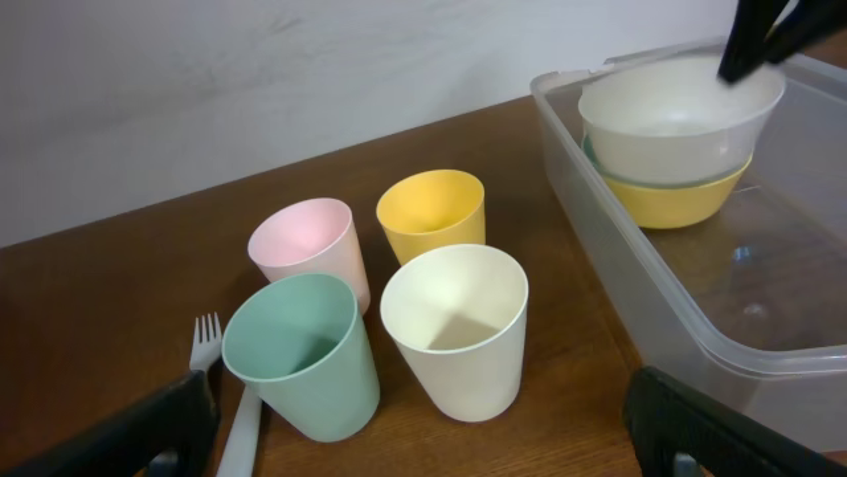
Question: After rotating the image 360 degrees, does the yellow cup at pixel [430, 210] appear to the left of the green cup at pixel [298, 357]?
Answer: no

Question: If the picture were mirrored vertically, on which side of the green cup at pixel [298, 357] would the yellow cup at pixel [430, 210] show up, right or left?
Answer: right

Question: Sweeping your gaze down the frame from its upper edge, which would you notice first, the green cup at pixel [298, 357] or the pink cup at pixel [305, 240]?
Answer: the pink cup

